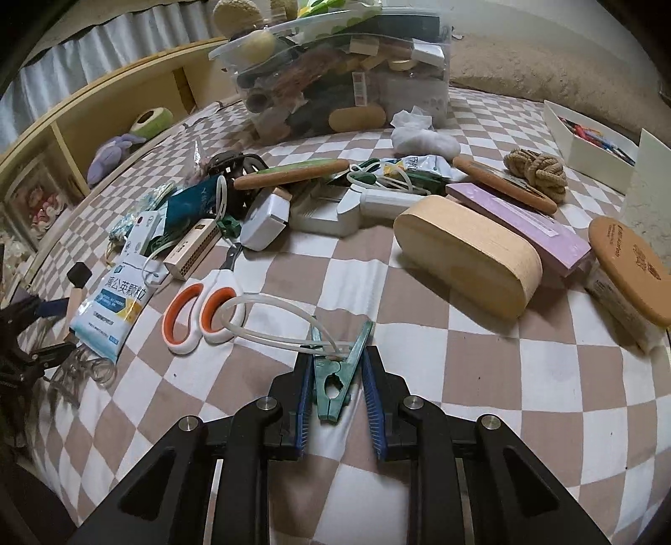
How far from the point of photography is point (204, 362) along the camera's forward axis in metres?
0.131

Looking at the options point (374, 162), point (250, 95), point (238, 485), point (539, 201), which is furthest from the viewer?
point (250, 95)

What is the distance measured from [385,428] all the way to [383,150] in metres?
0.293

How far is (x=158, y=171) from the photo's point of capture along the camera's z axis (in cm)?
38.9

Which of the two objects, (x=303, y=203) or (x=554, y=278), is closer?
(x=554, y=278)

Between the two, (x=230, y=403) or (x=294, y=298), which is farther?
(x=294, y=298)

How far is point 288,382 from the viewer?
0.092 metres

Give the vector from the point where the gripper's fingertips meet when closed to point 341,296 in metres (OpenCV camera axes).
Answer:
(0.001, -0.033, 0.017)

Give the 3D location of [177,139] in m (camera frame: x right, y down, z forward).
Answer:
(-0.440, -0.410, 0.520)

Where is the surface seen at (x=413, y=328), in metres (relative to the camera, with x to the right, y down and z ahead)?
(0.038, 0.019, 0.126)

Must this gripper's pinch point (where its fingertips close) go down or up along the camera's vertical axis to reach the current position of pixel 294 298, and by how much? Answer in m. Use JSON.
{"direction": "up", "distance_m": 0.032}

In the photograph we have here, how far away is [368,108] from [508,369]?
1.270ft

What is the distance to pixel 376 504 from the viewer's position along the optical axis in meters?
0.075

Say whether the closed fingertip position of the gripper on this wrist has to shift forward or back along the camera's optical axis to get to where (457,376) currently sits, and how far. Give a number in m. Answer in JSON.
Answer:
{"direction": "back", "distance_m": 0.024}

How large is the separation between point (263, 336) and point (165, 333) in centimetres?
7.6

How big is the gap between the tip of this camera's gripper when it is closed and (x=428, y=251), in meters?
0.075

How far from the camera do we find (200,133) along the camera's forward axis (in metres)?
0.501

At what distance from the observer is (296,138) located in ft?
1.210

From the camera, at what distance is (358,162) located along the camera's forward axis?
258mm

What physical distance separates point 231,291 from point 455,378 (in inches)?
5.42

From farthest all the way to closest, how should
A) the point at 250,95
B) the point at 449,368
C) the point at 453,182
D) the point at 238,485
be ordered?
the point at 250,95, the point at 453,182, the point at 449,368, the point at 238,485

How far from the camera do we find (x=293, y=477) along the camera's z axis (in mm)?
87

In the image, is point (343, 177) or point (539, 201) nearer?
point (539, 201)

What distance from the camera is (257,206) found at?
7.07 inches

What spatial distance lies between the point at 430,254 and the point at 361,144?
235 mm

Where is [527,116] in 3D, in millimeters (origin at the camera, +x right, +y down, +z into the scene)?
(406, -372, 348)

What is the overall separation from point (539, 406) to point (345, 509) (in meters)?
0.097
